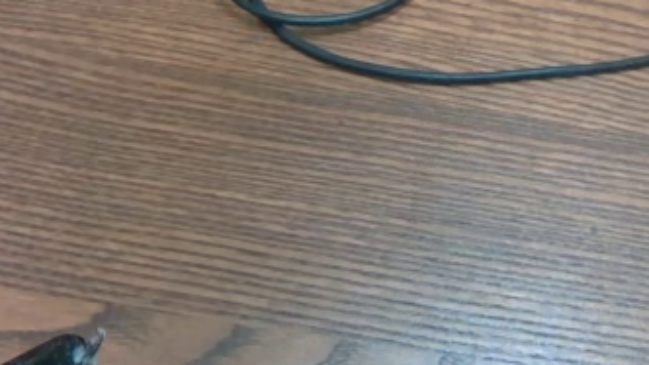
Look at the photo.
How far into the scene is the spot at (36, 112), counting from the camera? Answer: 0.234 m
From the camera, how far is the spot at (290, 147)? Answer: 0.225 m
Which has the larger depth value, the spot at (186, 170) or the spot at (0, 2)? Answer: the spot at (0, 2)
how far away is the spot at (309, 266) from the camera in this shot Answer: 0.204 m
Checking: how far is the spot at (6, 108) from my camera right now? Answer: 0.235 m
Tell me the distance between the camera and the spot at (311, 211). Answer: 0.213 m
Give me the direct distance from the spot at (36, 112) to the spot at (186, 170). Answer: 0.059 m
